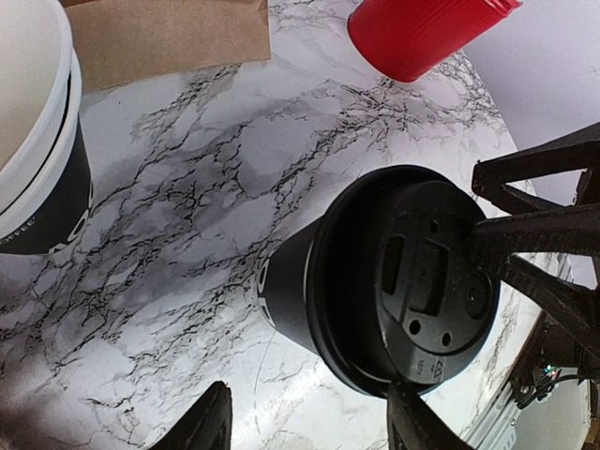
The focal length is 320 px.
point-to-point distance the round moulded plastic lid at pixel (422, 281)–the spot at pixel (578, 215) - 0.06 m
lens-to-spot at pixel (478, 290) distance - 0.11 m
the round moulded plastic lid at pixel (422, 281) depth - 0.10 m
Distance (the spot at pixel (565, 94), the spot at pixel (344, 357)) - 0.52 m
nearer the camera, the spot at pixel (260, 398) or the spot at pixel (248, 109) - the spot at pixel (260, 398)
